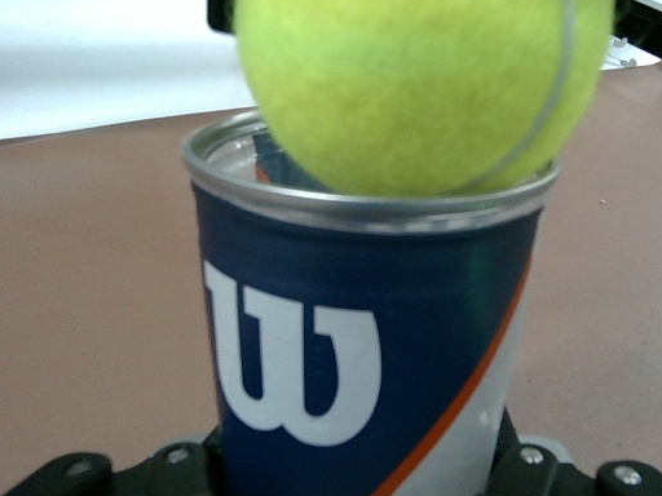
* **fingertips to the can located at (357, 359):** 9 cm
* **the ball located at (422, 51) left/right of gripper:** Right
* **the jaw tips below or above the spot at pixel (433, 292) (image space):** Below
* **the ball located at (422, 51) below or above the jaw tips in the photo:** Above
